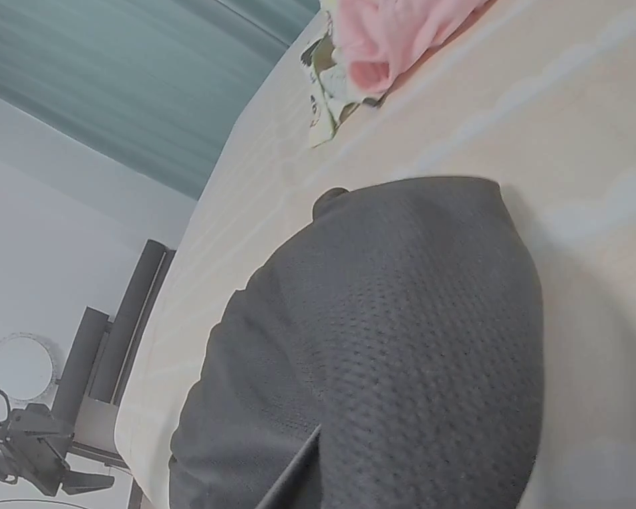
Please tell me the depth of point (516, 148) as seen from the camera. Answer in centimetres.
It's 12.8 centimetres away.

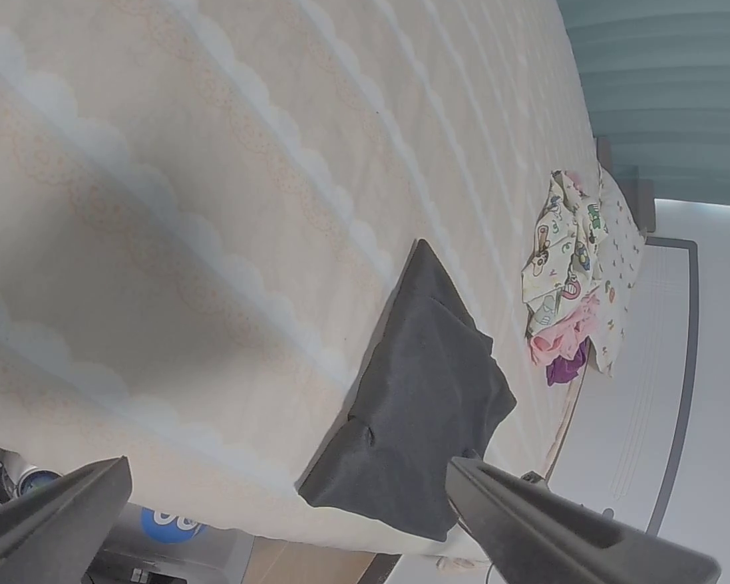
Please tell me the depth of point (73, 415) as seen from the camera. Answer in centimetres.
It's 10.2 centimetres away.

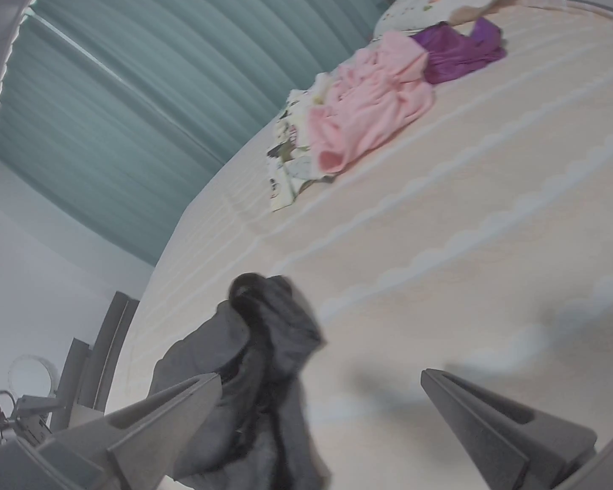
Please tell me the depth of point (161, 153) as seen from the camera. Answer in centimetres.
It's 149.0 centimetres away.

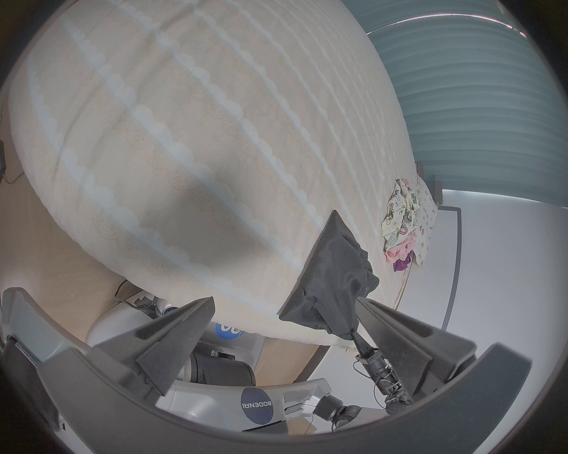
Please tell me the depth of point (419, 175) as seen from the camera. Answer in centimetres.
It's 125.1 centimetres away.

